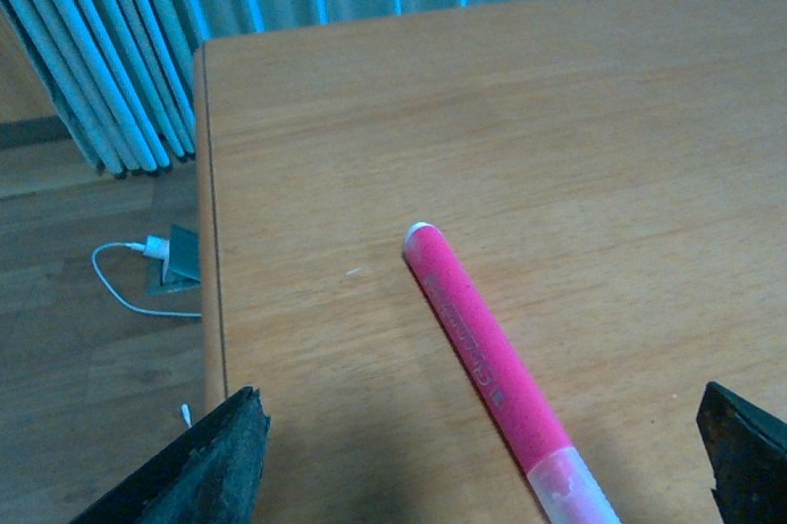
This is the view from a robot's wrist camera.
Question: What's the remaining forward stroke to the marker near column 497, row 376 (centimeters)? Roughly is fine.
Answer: It's 4 cm.

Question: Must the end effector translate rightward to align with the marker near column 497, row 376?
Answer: Yes

